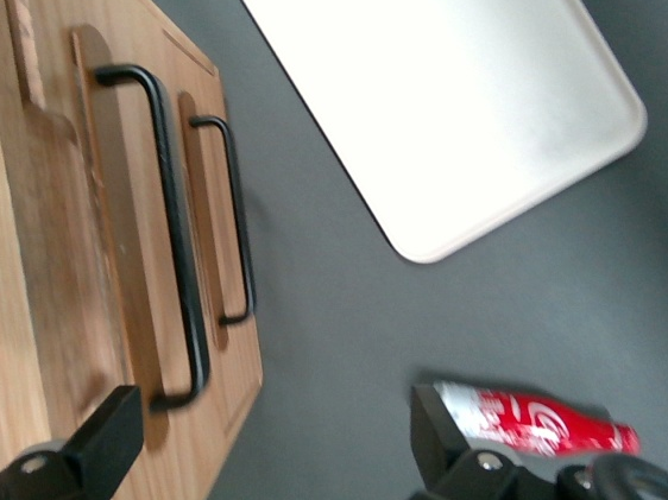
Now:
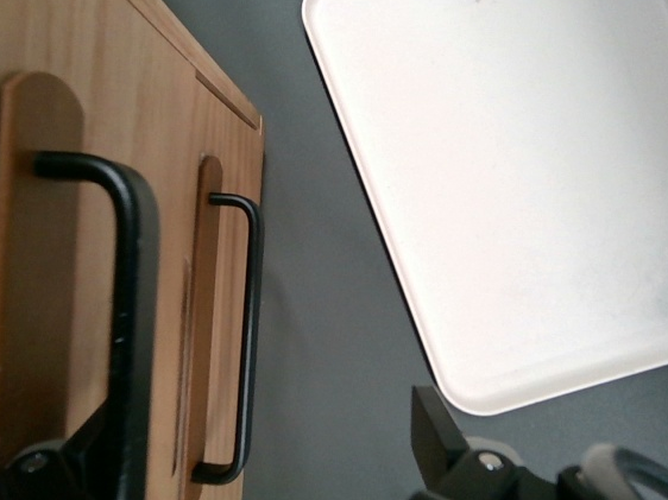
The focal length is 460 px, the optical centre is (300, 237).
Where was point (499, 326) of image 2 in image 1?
[431, 192]
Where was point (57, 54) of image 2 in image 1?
[88, 15]
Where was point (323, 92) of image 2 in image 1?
[260, 36]
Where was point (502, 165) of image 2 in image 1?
[410, 67]
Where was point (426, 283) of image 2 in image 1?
[370, 172]
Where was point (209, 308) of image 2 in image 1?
[206, 203]
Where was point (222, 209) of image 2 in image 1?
[200, 131]
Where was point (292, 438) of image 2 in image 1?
[292, 316]
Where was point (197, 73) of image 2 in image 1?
[162, 29]
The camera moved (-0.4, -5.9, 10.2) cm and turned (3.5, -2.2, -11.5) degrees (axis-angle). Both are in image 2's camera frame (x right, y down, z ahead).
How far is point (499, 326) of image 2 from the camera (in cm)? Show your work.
Same point in image 1: (431, 192)
Lens distortion: small
Without the rotation = (431, 192) rotated by (-3.5, 2.2, 11.5) degrees = (453, 249)
Parallax in y = 249 − 326 = -77 px
Pixels from centre = 249 − 237 = 12 px
Depth = (focal length × move down − pixels from centre × move ahead) / parallax = (460 × (-5.9) − 12 × 10.2) / (-77) = (-2714 − 122.4) / (-77) = -2836.4 / (-77) = 36.8 cm
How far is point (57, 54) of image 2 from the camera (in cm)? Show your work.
Same point in image 1: (88, 15)
Lens distortion: small
Without the rotation = (88, 15) rotated by (-3.5, 2.2, 11.5) degrees = (158, 17)
Parallax in x = 158 − 57 = 101 px
Pixels from centre = 158 − 300 = -142 px
Depth = (focal length × move right − pixels from centre × move ahead) / parallax = (460 × (-0.4) − (-142) × 10.2) / 101 = (-184 − (-1448.4)) / 101 = 1264.4 / 101 = 12.5 cm
